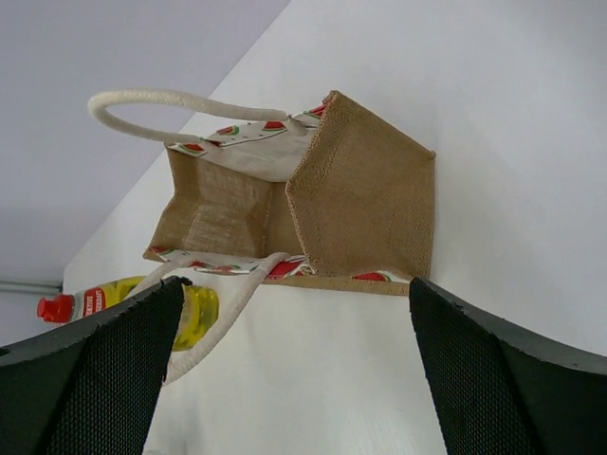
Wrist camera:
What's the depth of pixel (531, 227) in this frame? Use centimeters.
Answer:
28.4cm
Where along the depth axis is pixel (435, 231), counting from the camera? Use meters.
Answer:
0.333m
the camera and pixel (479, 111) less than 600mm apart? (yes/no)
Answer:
yes
